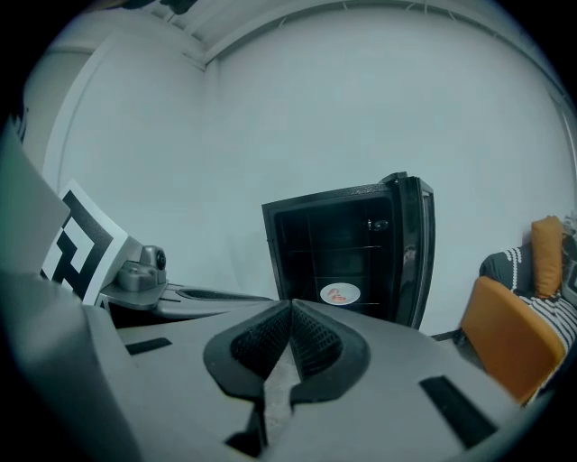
**Is the surface at column 362, row 276 further back in the scene than the point near column 340, row 292? Reply YES or NO.**
YES

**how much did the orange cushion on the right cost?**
there's no way to tell its price from the photo.

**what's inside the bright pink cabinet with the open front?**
the open cabinet is actually black, not pink, and there's a white oval with reddish markings in it.

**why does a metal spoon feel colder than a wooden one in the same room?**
metal conducts heat away from your hand faster than wood does, so it feels colder even at the same temperature.

**Between the surface at column 387, row 157 and the surface at column 407, row 259, which is nearer the lens?**
surface at column 407, row 259

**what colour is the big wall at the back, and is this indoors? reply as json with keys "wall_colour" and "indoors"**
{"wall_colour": "white", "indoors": true}

